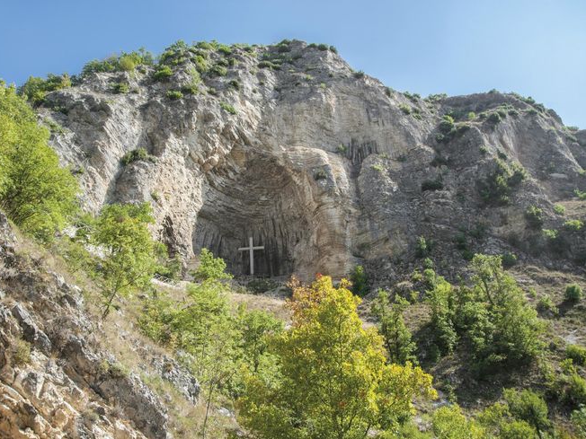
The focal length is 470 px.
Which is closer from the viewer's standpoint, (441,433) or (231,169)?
(441,433)

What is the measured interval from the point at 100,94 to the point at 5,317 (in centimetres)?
3216

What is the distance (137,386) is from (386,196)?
33520 millimetres

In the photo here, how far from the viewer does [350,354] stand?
10.7 meters

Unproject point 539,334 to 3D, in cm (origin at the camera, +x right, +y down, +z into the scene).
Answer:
(1355, 632, 2557)

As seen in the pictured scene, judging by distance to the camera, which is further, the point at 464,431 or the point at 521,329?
the point at 521,329

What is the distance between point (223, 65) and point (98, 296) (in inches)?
1541

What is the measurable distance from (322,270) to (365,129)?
18.3 m

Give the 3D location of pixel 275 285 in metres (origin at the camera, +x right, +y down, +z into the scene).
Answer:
(-1.39, 5.28, 36.93)

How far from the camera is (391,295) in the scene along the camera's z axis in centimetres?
3336

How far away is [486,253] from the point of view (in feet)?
119

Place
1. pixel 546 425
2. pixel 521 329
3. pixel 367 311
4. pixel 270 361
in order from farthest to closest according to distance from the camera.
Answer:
pixel 367 311 → pixel 521 329 → pixel 546 425 → pixel 270 361

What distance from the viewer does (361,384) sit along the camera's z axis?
9.96 metres

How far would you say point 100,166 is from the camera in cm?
3116

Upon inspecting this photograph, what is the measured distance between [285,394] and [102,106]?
3040 cm

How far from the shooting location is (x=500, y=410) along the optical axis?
19330 mm

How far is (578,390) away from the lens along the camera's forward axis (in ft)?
69.7

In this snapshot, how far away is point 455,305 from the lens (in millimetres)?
29114

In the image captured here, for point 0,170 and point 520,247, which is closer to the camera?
point 0,170

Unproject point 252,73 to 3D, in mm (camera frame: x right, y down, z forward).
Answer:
(-4374, -15664, 49710)

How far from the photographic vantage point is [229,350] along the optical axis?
503 inches

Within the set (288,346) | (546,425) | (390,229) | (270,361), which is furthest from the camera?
(390,229)

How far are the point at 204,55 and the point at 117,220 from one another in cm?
3545
